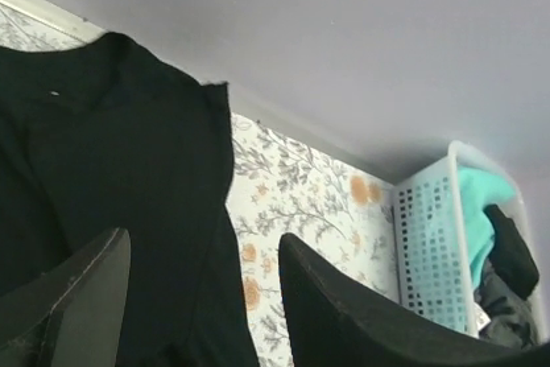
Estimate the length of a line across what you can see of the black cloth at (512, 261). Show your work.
Actual size ≈ 13.6 cm
Opposite edges: (486, 207), (529, 295)
Size in the image = √((529 − 486)² + (295 − 207)²) = 98 px
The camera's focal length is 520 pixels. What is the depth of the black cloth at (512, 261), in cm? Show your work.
Depth = focal length × actual size / size in the image = 520 × 13.6 / 98 = 72.2 cm
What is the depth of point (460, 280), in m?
0.58
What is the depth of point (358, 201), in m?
0.65
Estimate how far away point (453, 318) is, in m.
0.61
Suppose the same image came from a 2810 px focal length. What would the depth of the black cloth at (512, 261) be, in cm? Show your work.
Depth = focal length × actual size / size in the image = 2810 × 13.6 / 98 = 390.0 cm
